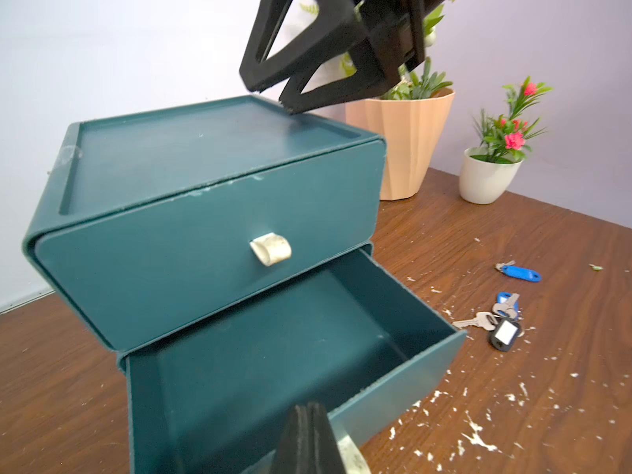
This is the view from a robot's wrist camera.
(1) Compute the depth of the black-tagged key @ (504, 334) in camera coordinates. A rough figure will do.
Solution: about 0.31 metres
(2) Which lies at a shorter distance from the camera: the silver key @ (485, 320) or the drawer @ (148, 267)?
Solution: the drawer
